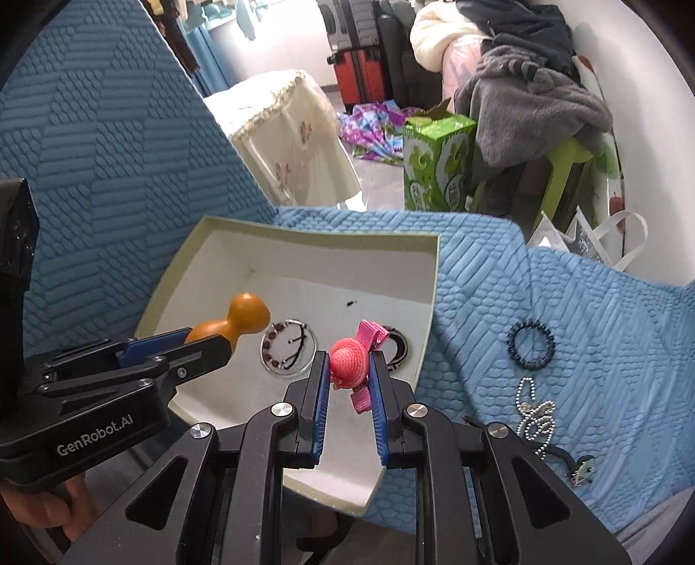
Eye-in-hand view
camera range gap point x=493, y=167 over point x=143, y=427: 42.6 centimetres
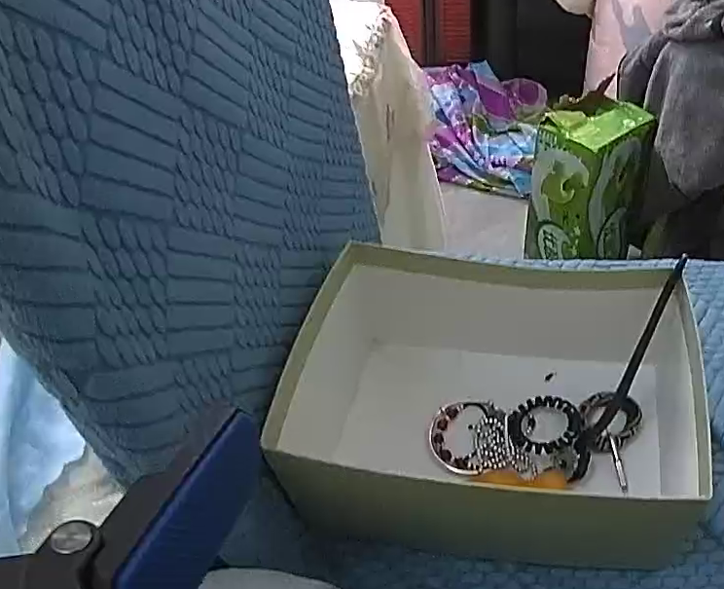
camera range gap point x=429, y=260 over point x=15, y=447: 14.8 centimetres
